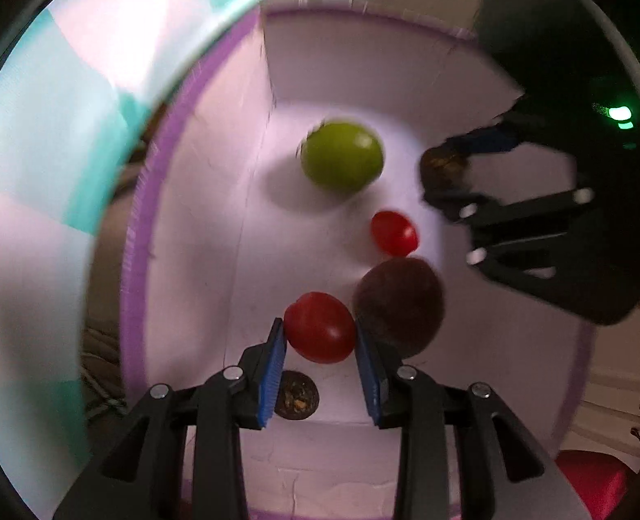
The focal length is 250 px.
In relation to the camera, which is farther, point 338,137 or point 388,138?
point 388,138

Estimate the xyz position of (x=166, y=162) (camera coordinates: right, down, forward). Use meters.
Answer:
(-0.079, -0.051, 0.106)

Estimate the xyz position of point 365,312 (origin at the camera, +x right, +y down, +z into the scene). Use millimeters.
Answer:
(27, 32, 150)

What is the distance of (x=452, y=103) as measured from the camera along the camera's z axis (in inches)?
7.22

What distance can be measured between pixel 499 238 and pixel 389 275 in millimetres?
70

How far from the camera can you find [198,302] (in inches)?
6.12

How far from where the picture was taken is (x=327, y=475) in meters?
0.126

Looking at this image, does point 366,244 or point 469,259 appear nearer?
point 469,259

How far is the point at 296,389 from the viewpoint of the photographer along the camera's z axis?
0.549 ft

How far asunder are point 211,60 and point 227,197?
0.104m

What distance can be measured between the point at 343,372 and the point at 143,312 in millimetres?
159

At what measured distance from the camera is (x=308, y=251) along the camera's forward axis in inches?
8.23

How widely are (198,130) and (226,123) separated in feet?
0.118

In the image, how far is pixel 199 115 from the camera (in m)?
0.121

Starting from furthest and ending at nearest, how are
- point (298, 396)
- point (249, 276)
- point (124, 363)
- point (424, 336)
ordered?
point (249, 276) > point (298, 396) > point (424, 336) > point (124, 363)

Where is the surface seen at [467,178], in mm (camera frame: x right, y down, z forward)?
(92, -51, 132)

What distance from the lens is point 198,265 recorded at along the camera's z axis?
0.152 m

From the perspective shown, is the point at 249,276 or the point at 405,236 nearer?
the point at 405,236

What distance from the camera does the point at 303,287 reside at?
20.4 cm

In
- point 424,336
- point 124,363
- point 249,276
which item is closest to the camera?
point 124,363

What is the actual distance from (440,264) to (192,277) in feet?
0.667

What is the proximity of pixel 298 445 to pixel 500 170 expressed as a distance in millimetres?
308

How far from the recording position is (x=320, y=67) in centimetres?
16.5
